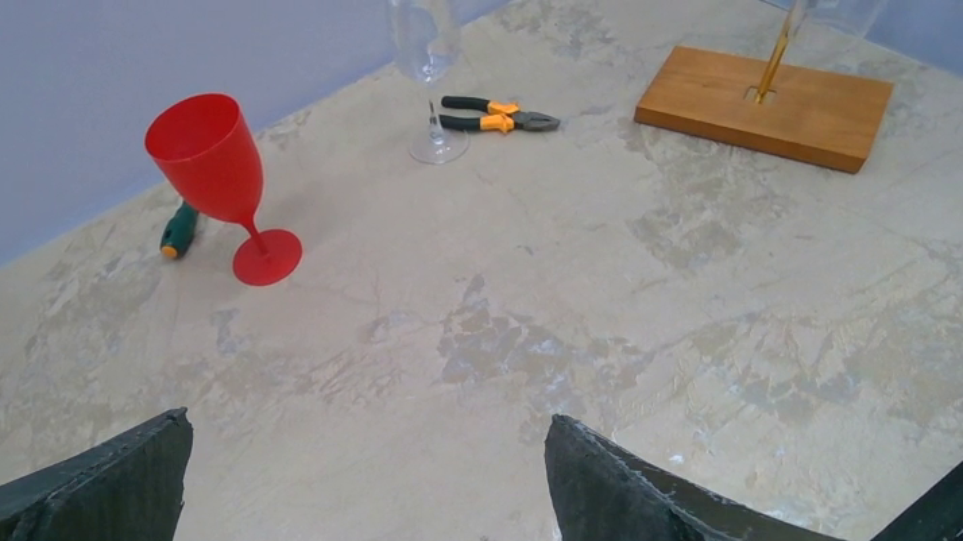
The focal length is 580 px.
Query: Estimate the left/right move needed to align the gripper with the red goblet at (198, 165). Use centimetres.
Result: 14.8 centimetres to the left.
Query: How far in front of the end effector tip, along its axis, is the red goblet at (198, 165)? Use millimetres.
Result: 314 millimetres from the fingertips.
